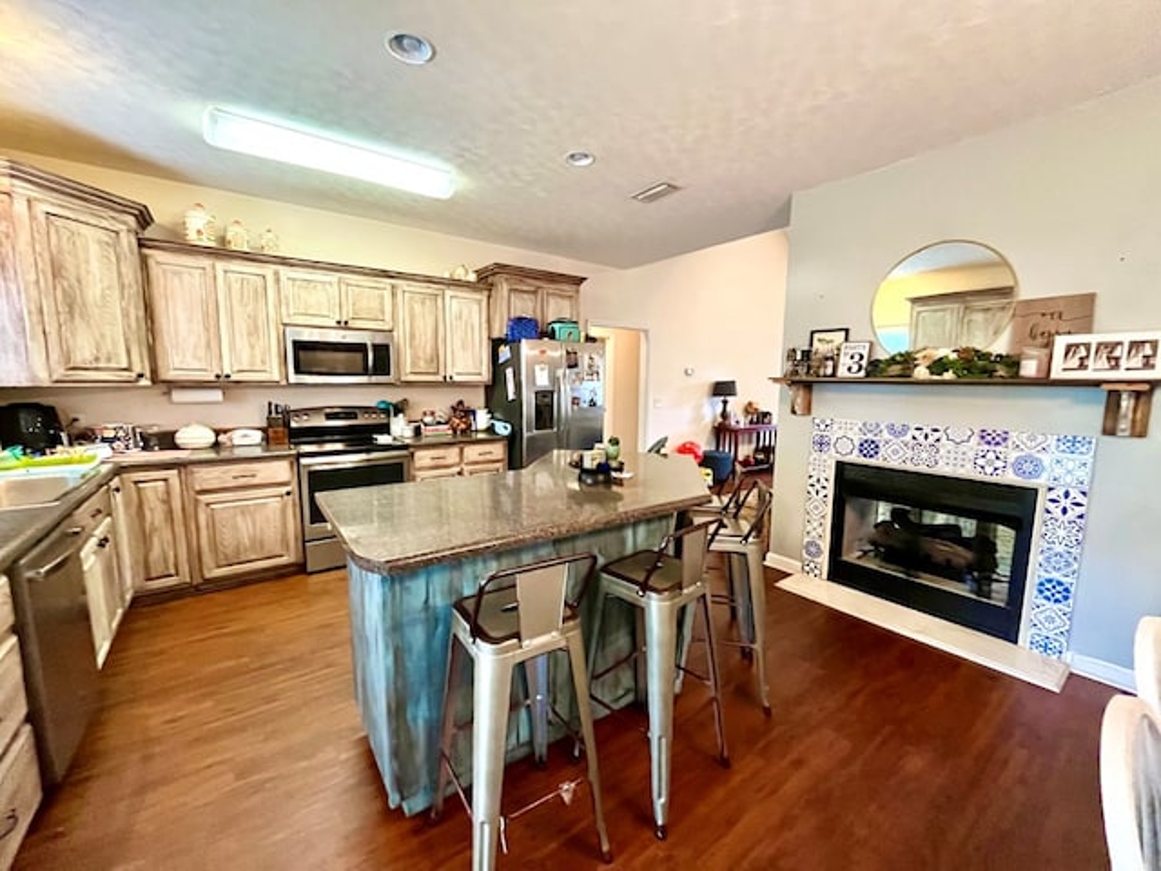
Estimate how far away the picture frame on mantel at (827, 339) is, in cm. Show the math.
Edges: (809, 340), (849, 338)
Actual span ≈ 27.3 cm
Apparent span = √((849 − 809)² + (340 − 338)²) = 40 px
Focal length ≈ 480 px
Distance from the camera = focal length × actual span ÷ apparent span = 480 × 27.3 ÷ 40 = 327.6 cm
